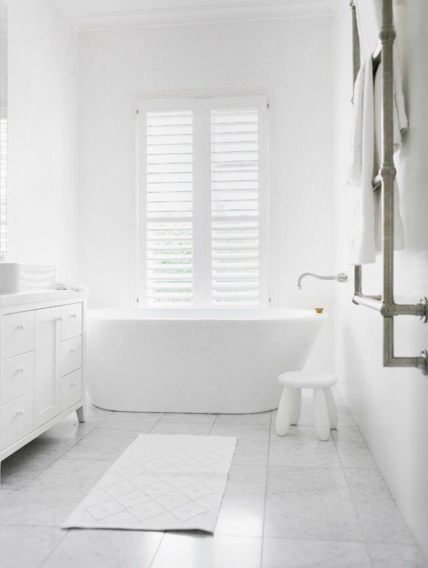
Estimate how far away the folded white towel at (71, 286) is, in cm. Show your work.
Opposite edges: (54, 285), (84, 287)
Physical size ≈ 16.8 cm
Size in the image = √((84 - 54)² + (287 - 285)²) = 30 px
Focal length ≈ 520 px
Depth = focal length · physical size / size in the image = 520 · 16.8 / 30 = 291.2 cm
